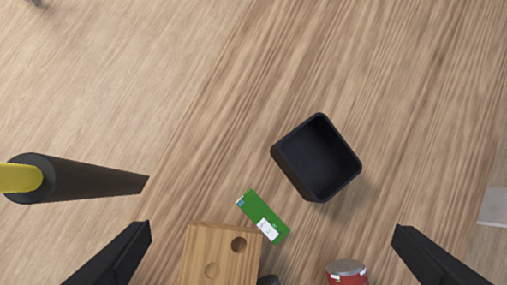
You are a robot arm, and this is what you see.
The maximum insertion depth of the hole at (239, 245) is 1.6 cm.
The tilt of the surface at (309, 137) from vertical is 90 deg.
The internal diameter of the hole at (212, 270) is 2.6 cm.
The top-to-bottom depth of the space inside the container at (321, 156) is 5.5 cm.
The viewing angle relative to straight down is 14 deg.
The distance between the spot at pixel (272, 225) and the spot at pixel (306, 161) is 15.2 cm.
